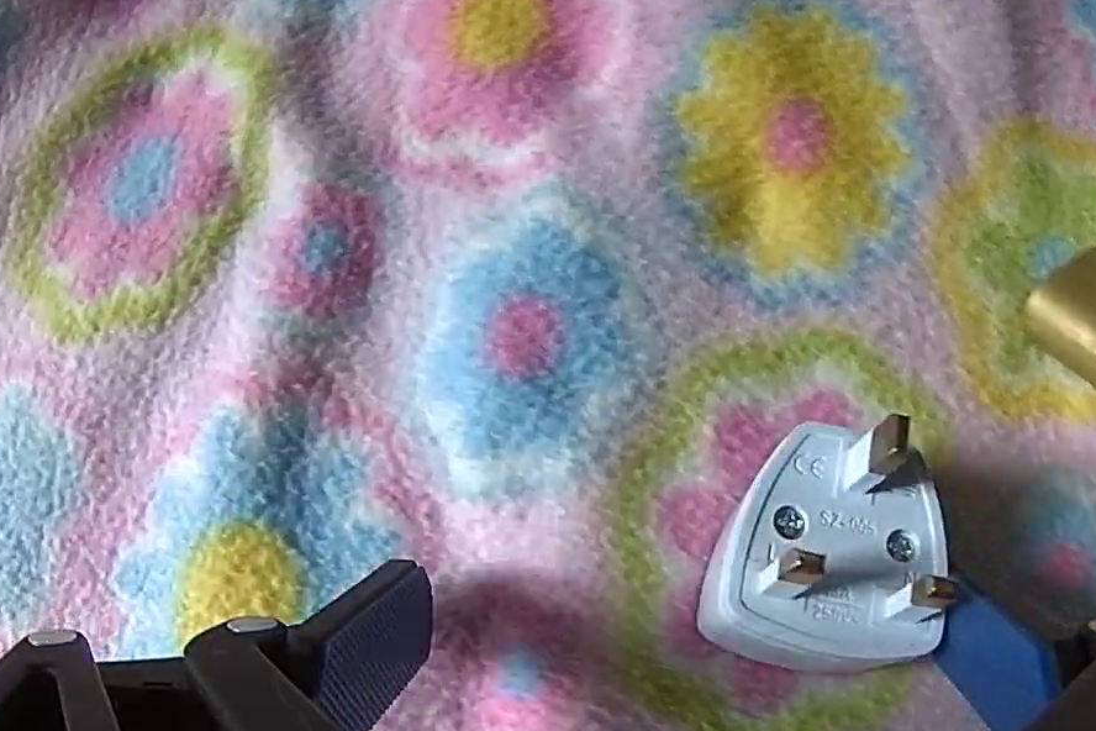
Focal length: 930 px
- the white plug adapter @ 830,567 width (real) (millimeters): 38
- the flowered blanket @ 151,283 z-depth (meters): 0.172
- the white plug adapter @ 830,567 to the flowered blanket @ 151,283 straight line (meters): 0.147
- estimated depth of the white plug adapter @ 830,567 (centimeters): 13.9
